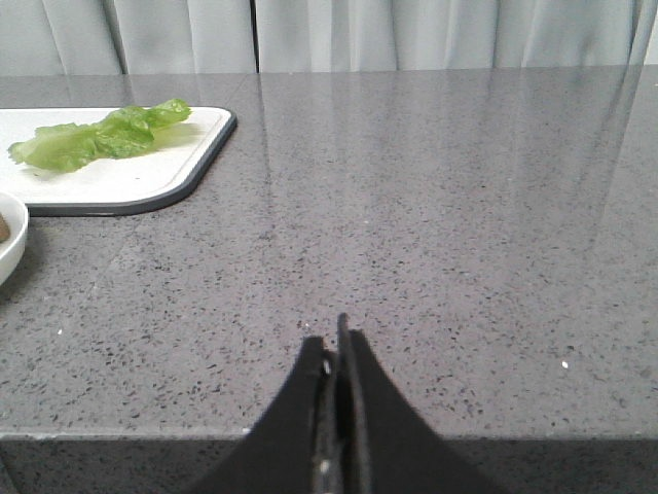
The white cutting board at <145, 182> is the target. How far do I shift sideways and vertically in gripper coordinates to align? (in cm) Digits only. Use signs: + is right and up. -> -13.9, -2.5
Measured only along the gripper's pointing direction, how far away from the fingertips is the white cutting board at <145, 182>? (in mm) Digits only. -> 268
